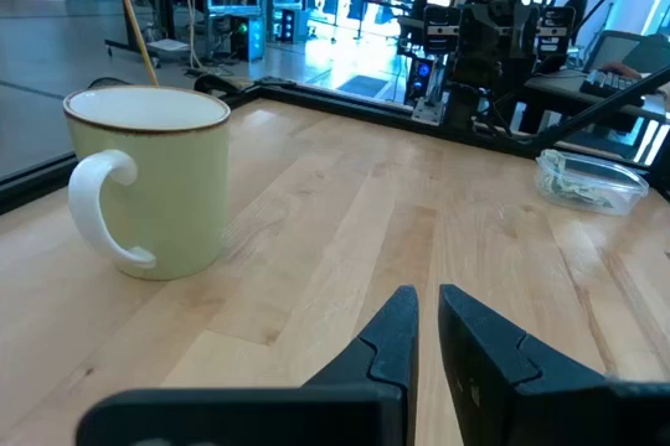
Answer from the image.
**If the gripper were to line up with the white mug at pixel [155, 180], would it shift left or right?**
Easy: left.

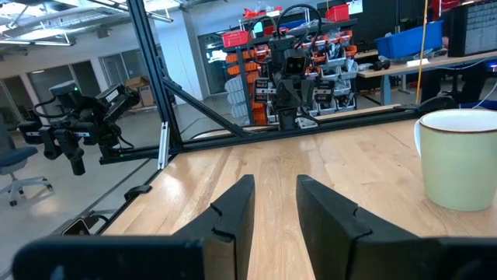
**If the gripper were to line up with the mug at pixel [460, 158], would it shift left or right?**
Easy: right.

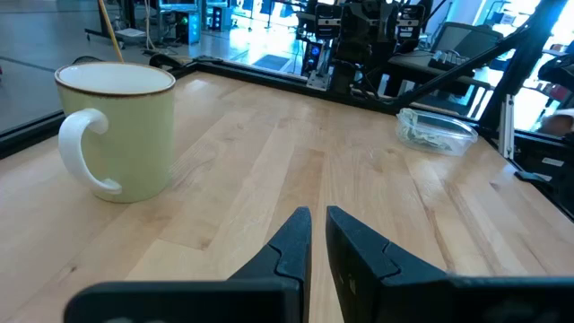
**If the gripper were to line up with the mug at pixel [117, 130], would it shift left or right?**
Easy: left.

